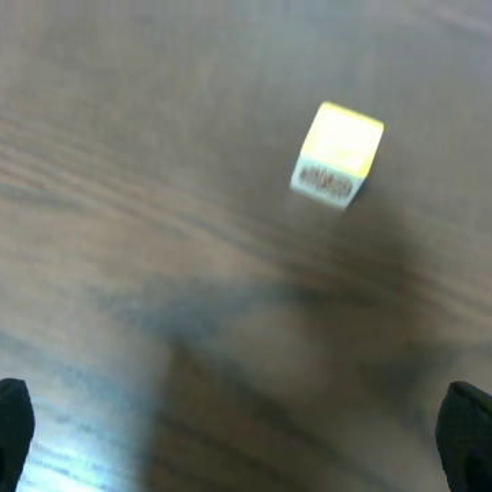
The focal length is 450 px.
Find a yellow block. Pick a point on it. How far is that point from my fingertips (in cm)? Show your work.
Where the fingertips would meet: pixel (227, 403), depth ≈ 9.5 cm
Yellow block: pixel (345, 134), depth ≈ 19.2 cm
Forward = object depth - fingertip depth = 19.2 - 9.5 = 9.7 cm
Right of the fingertips ≈ 5.0 cm
Down from the fingertips ≈ -8.2 cm
Straight-line distance = √(forward² + right² + down²) = √(9.7² + 5.0² + (-8.2)²) = 13.7 cm
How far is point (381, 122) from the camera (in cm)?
23.5
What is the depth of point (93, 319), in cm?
18.7
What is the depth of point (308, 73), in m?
0.24
